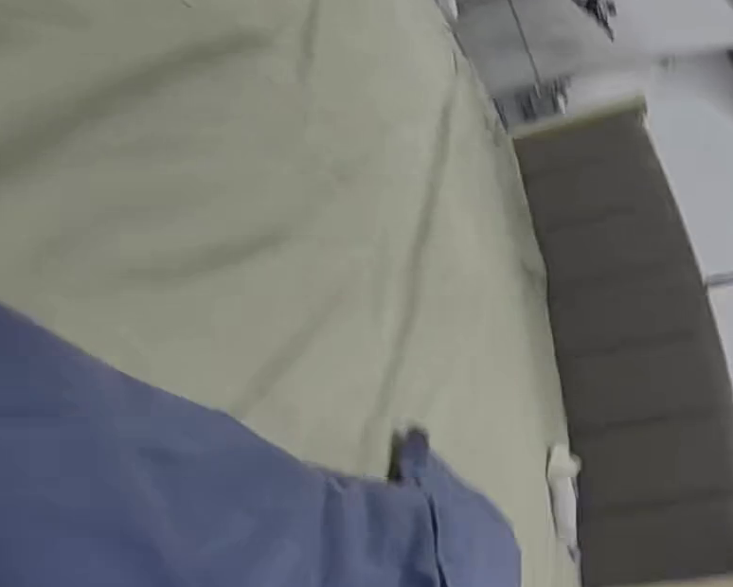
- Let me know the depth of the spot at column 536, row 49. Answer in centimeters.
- The camera is 282.6 centimeters from the spot at column 536, row 49.
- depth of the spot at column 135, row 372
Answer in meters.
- Somewhere near 0.148 meters.
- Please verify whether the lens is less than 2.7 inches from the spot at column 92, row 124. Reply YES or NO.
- NO
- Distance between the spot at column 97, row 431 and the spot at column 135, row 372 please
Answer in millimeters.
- approx 23 millimeters
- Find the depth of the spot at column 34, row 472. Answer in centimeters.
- The camera is 10.9 centimeters from the spot at column 34, row 472.
